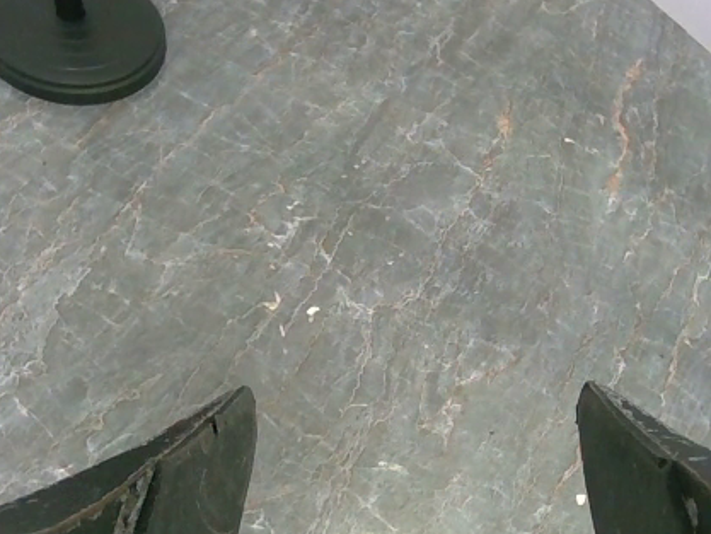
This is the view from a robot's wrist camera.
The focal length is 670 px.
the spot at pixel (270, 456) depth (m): 0.369
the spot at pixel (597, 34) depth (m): 0.612
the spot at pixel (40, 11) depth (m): 0.458
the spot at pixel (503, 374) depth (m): 0.424
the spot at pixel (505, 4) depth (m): 0.601
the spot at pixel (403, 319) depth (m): 0.428
